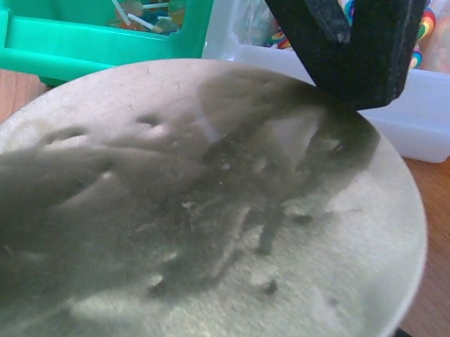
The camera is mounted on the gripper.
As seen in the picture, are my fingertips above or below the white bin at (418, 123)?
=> below
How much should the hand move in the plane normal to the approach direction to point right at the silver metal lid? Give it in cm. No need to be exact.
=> 0 centimetres to the left / 4 centimetres up
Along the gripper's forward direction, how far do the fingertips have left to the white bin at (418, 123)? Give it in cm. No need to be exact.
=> 5 centimetres
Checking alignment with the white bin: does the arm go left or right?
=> right
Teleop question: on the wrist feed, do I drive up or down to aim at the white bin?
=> up
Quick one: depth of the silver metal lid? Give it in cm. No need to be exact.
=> 6 centimetres
